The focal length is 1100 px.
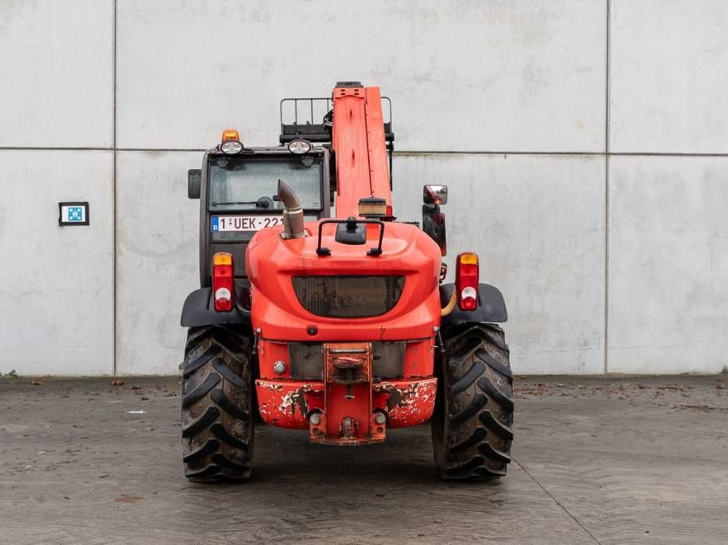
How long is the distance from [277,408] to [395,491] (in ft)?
3.57

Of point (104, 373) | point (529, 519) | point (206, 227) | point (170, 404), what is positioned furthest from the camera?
point (104, 373)

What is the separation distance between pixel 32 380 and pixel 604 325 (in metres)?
7.32

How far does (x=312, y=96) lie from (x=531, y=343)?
4258mm

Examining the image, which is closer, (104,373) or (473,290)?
(473,290)

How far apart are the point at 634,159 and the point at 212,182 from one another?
699 cm

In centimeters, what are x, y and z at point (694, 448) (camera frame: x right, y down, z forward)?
(276, 147, 922)

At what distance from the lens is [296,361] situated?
6.98 m

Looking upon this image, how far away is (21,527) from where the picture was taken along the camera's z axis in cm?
646

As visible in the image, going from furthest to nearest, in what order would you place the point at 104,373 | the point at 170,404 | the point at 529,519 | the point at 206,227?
the point at 104,373 > the point at 170,404 > the point at 206,227 > the point at 529,519

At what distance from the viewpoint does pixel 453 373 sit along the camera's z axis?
7.43 meters

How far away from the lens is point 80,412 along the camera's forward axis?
11.1 meters

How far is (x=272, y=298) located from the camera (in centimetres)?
704

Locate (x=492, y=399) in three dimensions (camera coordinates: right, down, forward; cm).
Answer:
(85, 84, 731)

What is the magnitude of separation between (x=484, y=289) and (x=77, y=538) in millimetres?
3337

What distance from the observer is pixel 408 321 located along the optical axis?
7.00 meters

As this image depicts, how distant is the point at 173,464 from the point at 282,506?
168 centimetres

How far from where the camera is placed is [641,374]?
14.4 m

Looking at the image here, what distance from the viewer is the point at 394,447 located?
30.0 ft

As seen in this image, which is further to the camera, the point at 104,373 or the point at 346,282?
the point at 104,373

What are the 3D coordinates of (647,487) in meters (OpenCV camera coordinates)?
(1.95, 1.48, 7.60)

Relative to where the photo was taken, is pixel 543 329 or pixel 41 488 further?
pixel 543 329

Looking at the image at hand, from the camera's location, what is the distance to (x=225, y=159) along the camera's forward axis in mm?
9345
